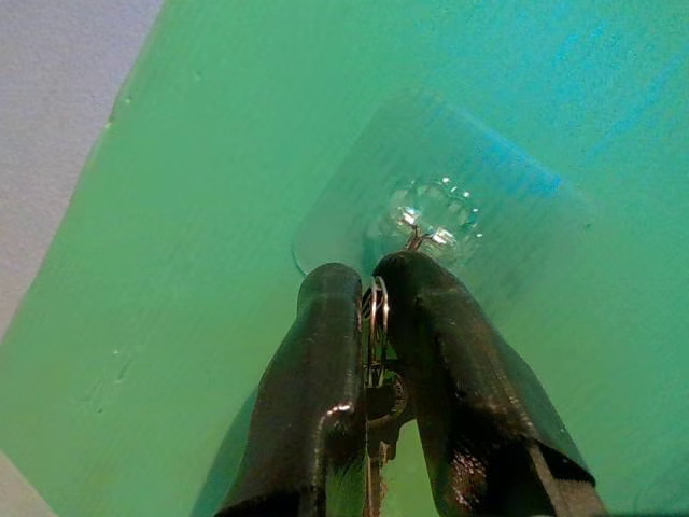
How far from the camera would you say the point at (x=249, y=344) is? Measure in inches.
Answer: 5.1 inches
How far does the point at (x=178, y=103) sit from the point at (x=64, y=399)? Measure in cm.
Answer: 11.0 centimeters
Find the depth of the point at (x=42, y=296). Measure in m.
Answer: 0.151 meters
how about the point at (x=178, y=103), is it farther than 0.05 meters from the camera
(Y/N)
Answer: Y
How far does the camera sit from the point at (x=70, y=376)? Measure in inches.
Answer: 5.9 inches
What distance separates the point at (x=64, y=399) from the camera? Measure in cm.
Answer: 15.2 centimeters
